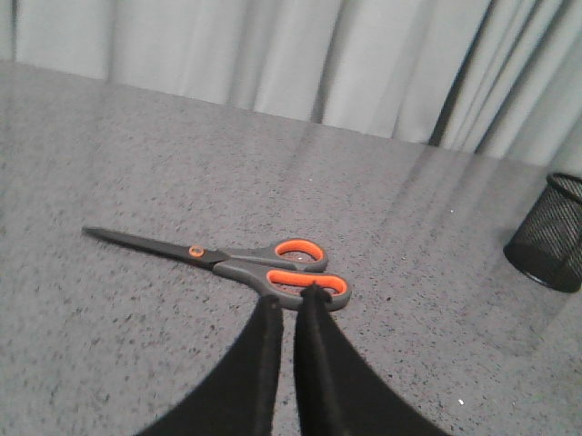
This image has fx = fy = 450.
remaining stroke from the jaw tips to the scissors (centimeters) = 21.6
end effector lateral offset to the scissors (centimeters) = right by 0.4
